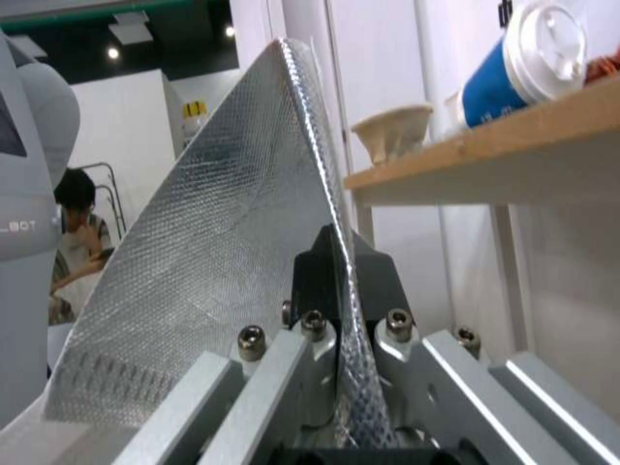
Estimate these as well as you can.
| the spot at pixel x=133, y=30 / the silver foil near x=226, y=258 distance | 18.2 feet. |
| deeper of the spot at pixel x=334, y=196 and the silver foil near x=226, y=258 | The silver foil near x=226, y=258. |
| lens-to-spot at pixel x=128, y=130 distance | 9.7 feet. |
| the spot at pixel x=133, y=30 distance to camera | 14.9 feet. |
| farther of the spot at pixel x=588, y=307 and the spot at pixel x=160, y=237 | The spot at pixel x=588, y=307. |
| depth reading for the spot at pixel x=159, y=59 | 16.7 feet. |
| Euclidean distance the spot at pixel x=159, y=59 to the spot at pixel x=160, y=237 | 19.4 feet. |
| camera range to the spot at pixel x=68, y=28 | 13.4 feet. |
